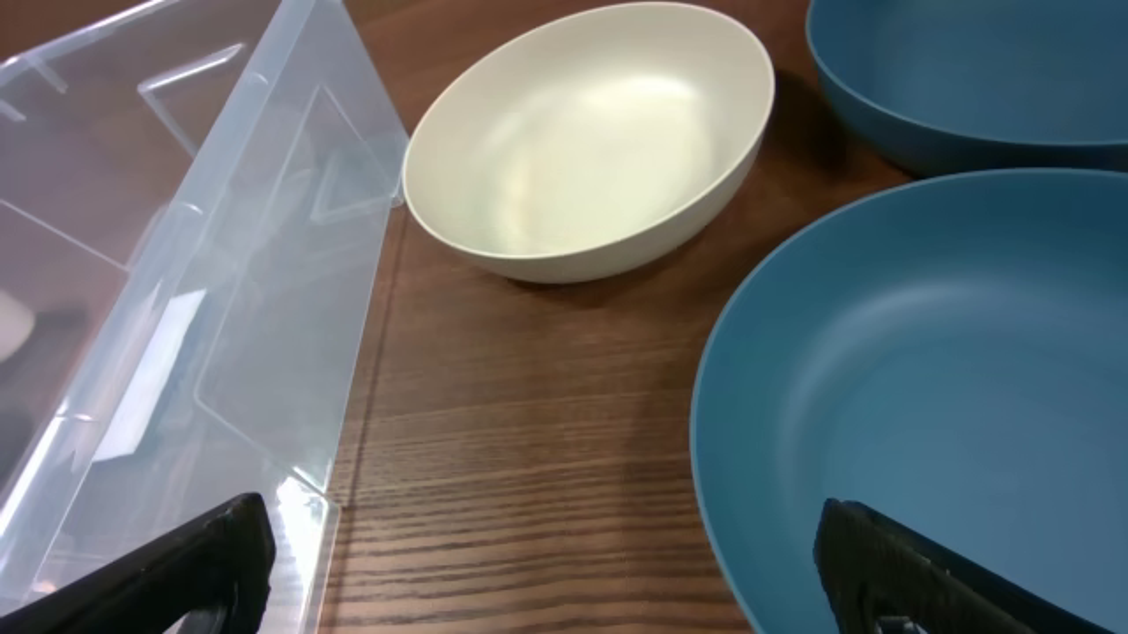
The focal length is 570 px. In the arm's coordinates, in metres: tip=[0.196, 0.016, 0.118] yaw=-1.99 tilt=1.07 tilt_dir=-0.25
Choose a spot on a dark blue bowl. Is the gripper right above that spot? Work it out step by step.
Dark blue bowl: pixel (933, 388)
Spot straight below the gripper: (667, 626)
Offset right in the picture ≈ 0.107 m
Offset up in the picture ≈ 0.076 m
Picture right, in the arm's axes = (cos(yaw), sin(yaw)) = (cos(-1.99), sin(-1.99)) = (-0.407, -0.913)
Picture up, in the arm's axes = (-sin(yaw), cos(yaw)) = (0.913, -0.407)
Move = offset right × picture right + offset up × picture up = 0.107 × (-0.407, -0.913) + 0.076 × (0.913, -0.407) = (0.026, -0.129) m
Goal = tip + move = (0.196, 0.016) + (0.026, -0.129) = (0.222, -0.113) m
Distance to move = √(0.026² + (-0.129)²) = 0.132 m
Lined up (within 0.02 m)? 0.132 ≥ 0.02, so no
